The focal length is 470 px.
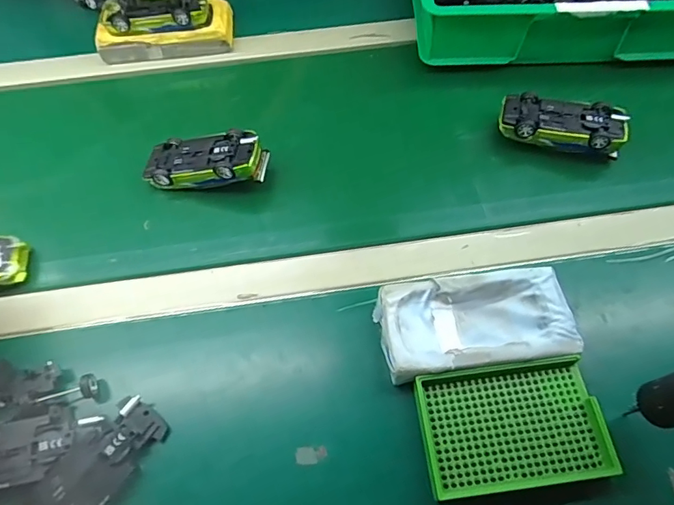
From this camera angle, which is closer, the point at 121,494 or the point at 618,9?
the point at 121,494

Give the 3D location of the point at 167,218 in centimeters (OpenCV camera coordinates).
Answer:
(-17.9, -3.6, 50.0)

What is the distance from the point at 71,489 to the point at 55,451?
0.033 m

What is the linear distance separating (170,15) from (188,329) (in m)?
0.405

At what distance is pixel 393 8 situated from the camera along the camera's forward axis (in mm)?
743

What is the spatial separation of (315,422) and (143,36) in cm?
51.6

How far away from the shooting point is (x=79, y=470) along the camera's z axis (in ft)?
1.199

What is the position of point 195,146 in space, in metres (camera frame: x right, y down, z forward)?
(-0.150, -0.113, 0.504)

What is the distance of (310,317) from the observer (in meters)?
0.427

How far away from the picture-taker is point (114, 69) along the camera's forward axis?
62.2 cm

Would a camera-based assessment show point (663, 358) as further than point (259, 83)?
No

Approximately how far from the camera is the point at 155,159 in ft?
1.689

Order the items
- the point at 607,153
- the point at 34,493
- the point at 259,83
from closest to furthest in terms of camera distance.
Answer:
the point at 34,493, the point at 607,153, the point at 259,83

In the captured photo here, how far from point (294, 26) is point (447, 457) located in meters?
0.713

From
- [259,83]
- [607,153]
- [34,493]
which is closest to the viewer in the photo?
[34,493]

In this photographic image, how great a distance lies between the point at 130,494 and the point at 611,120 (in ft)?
1.887

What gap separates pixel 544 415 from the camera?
36.5cm

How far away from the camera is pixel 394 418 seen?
0.387 metres

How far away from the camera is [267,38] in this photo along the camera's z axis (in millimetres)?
640

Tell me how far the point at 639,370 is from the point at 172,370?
0.402 m

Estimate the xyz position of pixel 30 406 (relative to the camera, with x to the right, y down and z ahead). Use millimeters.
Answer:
(-249, 126, 391)

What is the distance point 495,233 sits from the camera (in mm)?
458

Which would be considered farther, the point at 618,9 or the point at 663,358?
the point at 618,9
